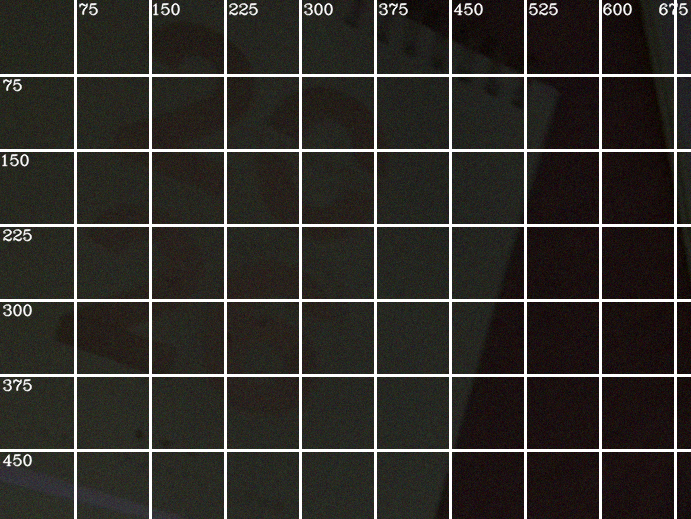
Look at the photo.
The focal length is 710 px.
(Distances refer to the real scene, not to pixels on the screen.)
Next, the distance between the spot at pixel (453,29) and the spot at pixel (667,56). 0.068 meters
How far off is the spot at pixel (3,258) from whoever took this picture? 0.153 meters
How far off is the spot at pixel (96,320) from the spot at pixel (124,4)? 0.071 meters
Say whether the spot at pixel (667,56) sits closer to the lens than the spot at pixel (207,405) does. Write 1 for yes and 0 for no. 0
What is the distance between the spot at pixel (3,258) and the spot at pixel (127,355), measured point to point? 0.035 meters
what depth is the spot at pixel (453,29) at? 0.217 meters
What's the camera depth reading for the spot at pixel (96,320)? 0.160 meters
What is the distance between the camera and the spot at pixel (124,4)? 0.168 meters
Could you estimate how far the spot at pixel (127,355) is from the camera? 0.163 meters
